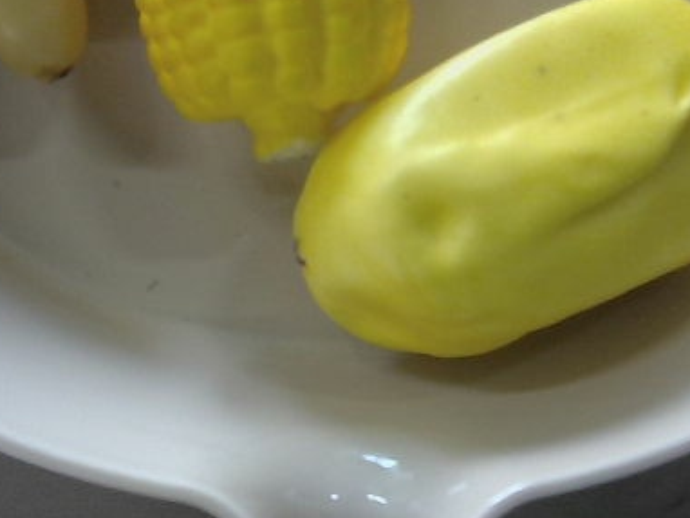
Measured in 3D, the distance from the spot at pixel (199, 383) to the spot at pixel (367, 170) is 5.8 cm.
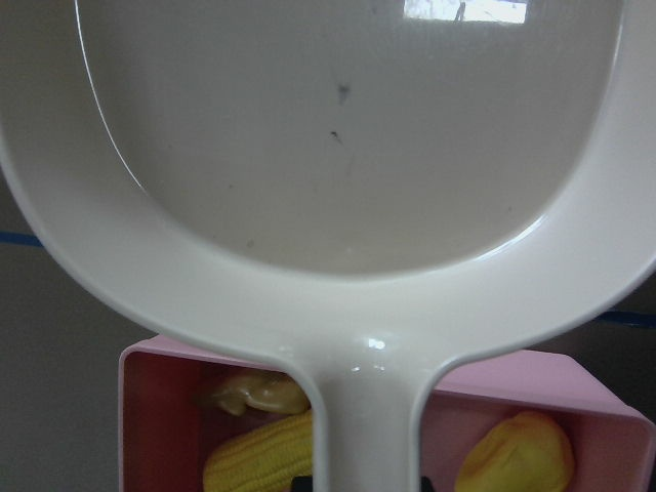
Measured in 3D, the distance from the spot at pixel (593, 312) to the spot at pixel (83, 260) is 15.0 cm.
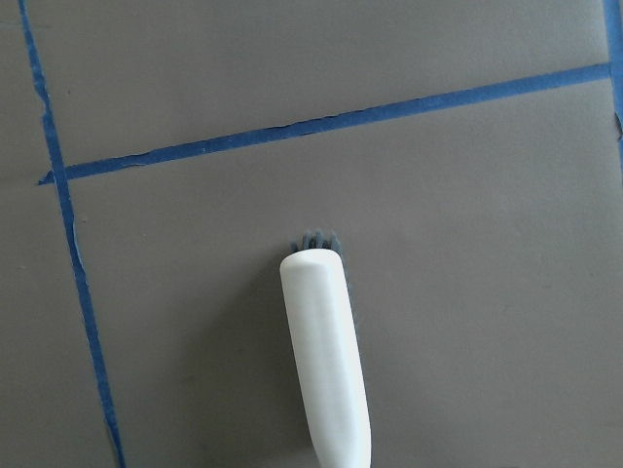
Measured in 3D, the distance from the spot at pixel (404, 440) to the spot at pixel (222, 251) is 19.7 cm.
